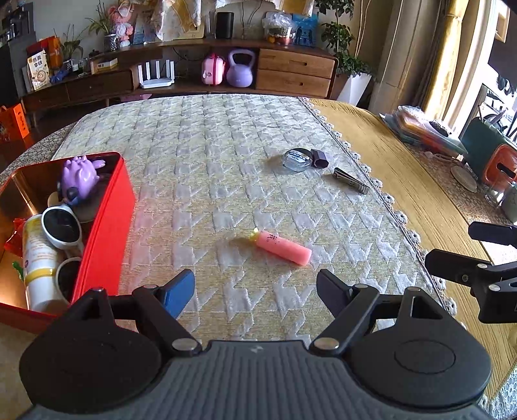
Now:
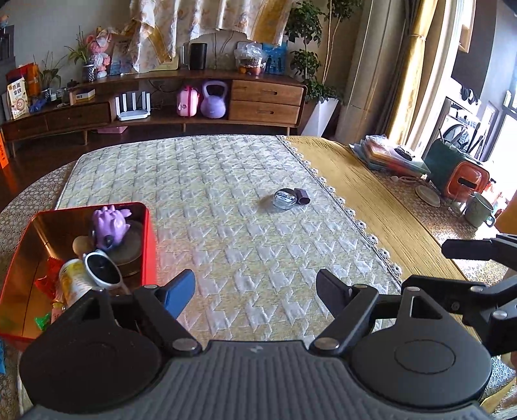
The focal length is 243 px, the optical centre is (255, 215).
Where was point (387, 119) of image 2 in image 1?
[421, 98]
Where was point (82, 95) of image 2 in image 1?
[104, 64]
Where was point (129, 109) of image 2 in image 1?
[153, 77]
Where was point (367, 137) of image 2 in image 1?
[399, 108]
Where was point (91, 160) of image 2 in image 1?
[91, 118]
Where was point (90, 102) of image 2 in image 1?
[112, 70]
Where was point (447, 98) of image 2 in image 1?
[483, 84]
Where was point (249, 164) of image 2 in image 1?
[262, 122]
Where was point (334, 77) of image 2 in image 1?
[368, 51]
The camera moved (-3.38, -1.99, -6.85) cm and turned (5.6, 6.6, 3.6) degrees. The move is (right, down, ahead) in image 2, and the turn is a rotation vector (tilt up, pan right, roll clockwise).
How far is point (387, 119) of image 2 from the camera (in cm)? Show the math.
Same point in image 1: (421, 98)
Lens distortion: too large to triangulate
Depth by eye ≈ 150.2 cm
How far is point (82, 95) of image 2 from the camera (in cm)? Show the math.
Same point in image 1: (104, 64)
Lens distortion: too large to triangulate
Depth by eye ≈ 122.0 cm
